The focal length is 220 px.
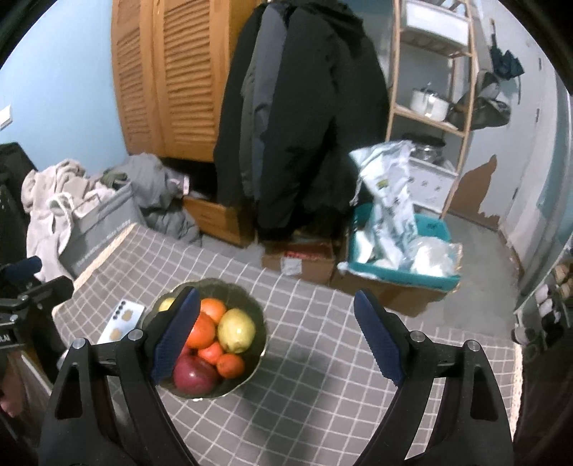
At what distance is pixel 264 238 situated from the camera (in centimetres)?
91.4

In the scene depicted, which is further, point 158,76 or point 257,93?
point 158,76

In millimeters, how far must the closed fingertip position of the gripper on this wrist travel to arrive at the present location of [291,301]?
308

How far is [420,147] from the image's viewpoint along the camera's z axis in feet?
2.17

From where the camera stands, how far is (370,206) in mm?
687

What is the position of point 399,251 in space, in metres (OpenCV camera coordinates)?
(0.349, 0.056, 0.562)

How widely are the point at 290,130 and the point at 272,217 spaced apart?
0.855ft

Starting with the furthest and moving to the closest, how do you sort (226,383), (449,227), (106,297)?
(449,227)
(106,297)
(226,383)

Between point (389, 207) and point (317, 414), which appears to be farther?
point (389, 207)

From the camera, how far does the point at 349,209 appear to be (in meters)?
0.65

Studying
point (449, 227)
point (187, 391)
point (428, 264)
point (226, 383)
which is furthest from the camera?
point (449, 227)

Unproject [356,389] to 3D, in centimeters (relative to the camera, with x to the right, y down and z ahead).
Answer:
(13.6, 26.8, 28.7)

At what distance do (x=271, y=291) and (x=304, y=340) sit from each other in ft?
0.40

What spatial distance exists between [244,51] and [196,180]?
735 millimetres

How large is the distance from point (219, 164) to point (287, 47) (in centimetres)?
42.4

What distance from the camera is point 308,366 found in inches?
12.39

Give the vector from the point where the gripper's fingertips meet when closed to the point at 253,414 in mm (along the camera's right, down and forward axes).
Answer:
(-36, 234, 114)

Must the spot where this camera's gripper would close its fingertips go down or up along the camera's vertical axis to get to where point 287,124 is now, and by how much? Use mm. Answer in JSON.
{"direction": "up", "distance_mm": 302}

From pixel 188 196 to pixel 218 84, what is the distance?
1.871 feet

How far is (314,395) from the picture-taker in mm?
279

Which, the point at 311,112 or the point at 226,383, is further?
the point at 311,112

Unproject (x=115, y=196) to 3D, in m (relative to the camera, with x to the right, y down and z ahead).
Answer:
(-0.475, -0.105, 0.518)

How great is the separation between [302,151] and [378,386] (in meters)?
0.54

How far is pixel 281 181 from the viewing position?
58.3 cm

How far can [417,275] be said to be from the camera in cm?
48.5

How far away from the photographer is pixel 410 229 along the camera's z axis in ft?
1.93

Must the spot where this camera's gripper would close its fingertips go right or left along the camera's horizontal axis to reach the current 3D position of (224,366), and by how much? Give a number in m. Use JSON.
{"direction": "left", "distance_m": 0.083}
